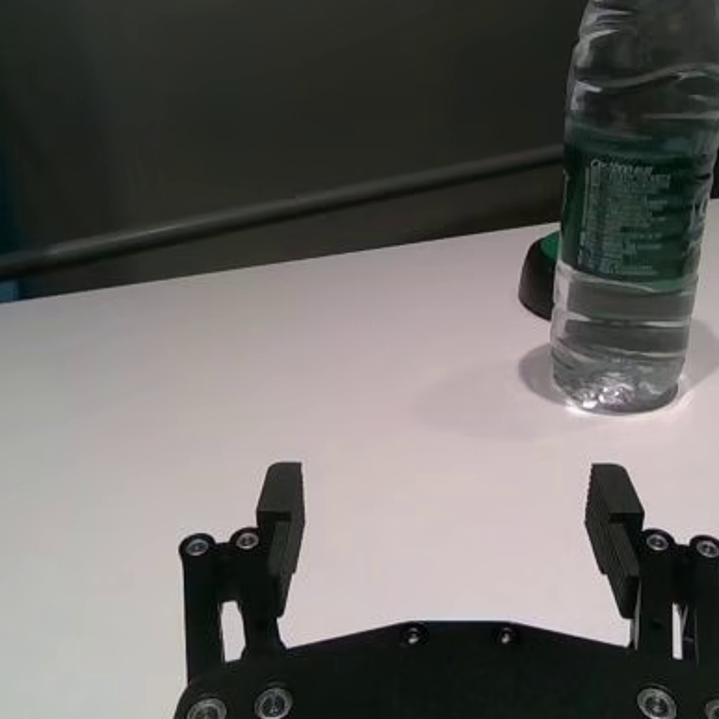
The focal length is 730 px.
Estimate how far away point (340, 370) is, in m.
0.376
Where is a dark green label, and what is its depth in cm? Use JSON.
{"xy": [634, 205], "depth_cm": 29.2}
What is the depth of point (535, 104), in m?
1.028
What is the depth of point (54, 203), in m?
0.821
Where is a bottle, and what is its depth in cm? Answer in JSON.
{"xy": [647, 84], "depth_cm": 27.9}
